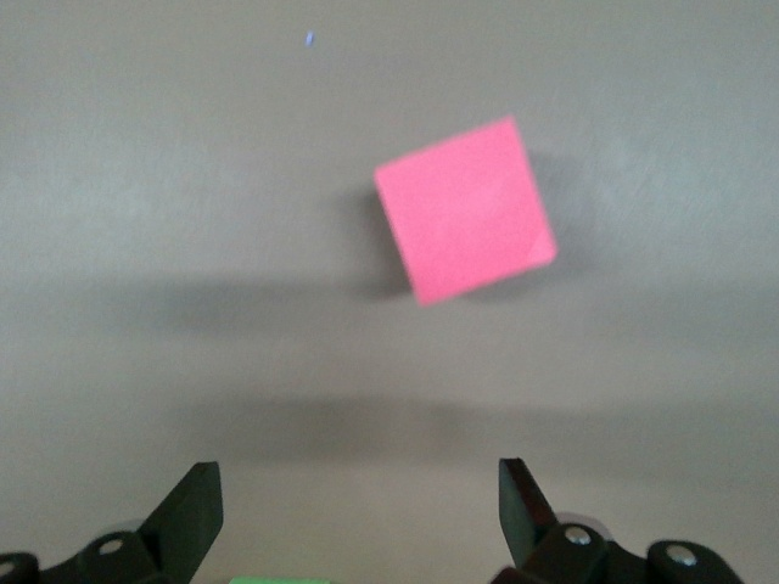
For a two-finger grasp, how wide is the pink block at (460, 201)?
2.4 inches.

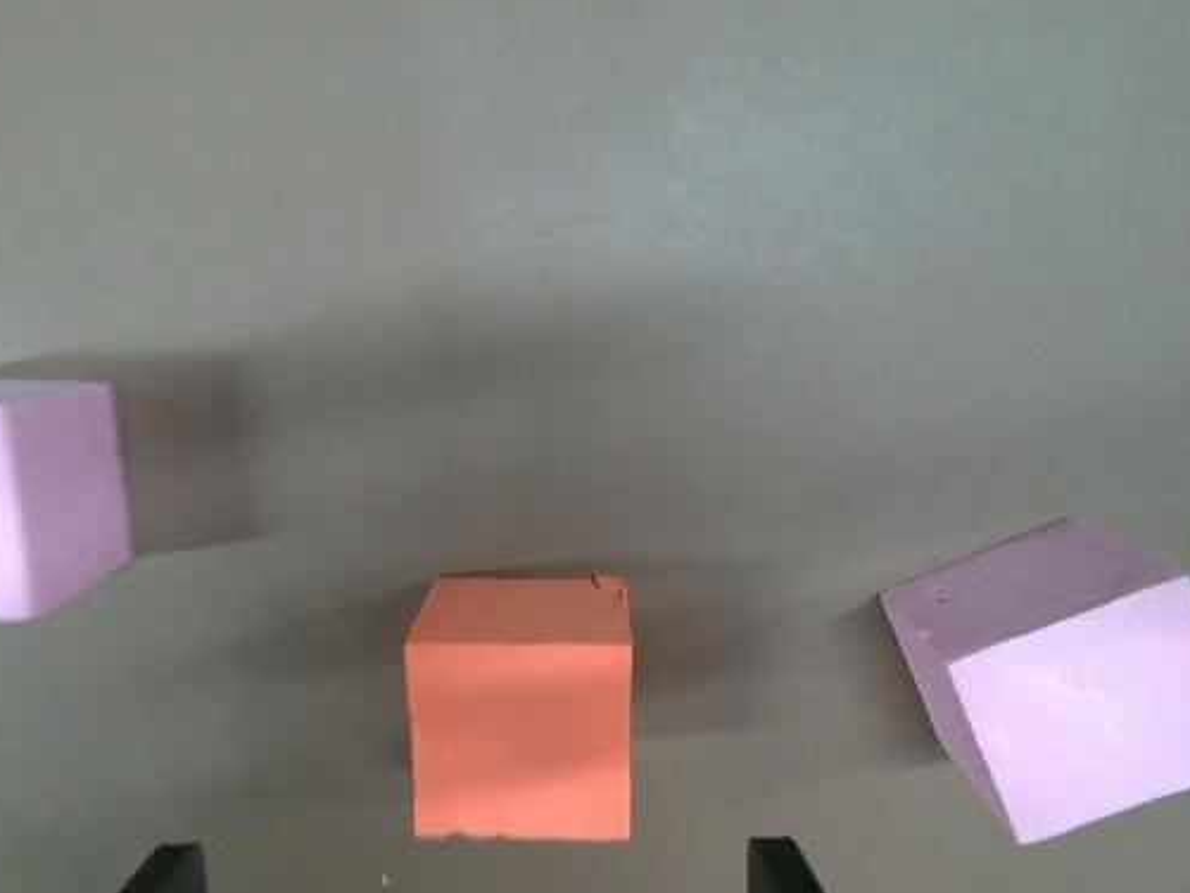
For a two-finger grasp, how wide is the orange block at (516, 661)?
2.4 inches.

